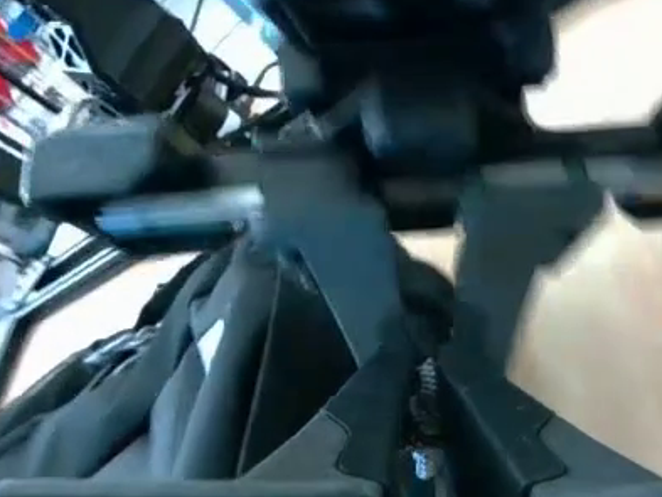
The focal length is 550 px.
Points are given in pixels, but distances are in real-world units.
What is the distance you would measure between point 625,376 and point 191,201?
175mm

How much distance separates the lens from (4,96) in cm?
352.6

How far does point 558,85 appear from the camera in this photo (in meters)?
0.310

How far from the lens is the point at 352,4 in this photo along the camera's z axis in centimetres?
11.5

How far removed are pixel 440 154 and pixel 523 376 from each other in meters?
0.146

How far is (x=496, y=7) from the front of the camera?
0.113 meters

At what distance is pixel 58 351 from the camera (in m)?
0.588

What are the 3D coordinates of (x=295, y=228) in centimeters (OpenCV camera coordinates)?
(-0.7, -0.4, 12.1)

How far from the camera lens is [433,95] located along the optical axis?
12.2 cm

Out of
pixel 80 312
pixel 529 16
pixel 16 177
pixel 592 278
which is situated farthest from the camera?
pixel 16 177

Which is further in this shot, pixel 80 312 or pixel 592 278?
pixel 80 312

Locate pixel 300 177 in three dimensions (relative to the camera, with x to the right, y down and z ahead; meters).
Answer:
(-0.007, -0.016, 0.127)

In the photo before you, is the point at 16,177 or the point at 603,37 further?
the point at 16,177

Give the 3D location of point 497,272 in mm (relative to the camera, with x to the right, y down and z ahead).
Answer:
(36, 5, 117)

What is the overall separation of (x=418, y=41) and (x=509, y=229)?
4.8cm

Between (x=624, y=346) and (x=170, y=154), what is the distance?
0.186 m

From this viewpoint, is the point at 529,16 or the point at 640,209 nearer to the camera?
the point at 529,16

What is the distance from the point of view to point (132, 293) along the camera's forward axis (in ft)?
1.752

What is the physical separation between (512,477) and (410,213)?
8.6 centimetres

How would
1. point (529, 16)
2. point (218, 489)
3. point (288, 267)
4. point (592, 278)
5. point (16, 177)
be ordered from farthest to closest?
point (16, 177) → point (592, 278) → point (288, 267) → point (529, 16) → point (218, 489)

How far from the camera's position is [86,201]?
0.434 feet

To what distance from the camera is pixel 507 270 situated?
11.6cm
